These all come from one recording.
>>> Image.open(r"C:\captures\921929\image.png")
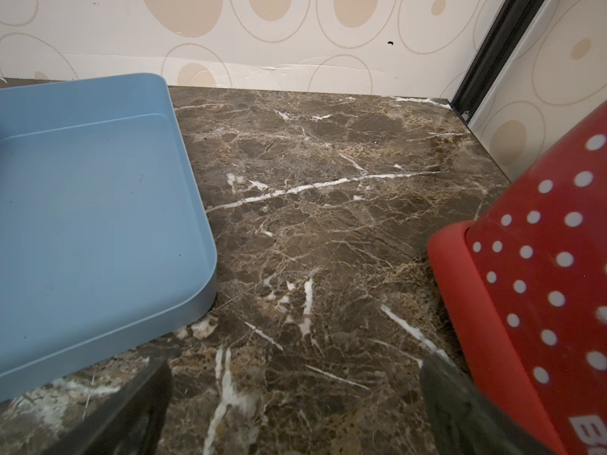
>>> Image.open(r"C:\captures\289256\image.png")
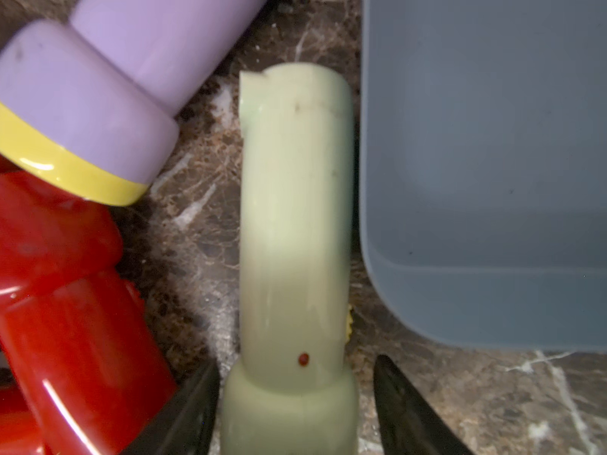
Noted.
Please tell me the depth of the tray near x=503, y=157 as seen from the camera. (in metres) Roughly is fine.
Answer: about 0.10 metres
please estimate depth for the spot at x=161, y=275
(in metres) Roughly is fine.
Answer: about 0.11 metres
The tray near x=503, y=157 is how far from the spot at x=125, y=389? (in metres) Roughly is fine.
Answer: about 0.16 metres
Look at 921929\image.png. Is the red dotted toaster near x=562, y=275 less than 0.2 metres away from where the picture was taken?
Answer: yep
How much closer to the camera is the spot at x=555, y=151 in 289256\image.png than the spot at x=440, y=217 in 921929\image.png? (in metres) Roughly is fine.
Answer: 0.14 metres
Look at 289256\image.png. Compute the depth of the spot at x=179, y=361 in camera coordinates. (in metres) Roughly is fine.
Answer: about 0.11 metres
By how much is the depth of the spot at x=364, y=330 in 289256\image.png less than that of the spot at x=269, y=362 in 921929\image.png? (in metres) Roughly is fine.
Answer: 0.05 metres
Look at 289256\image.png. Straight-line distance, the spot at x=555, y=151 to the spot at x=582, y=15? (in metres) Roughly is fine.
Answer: about 0.05 metres
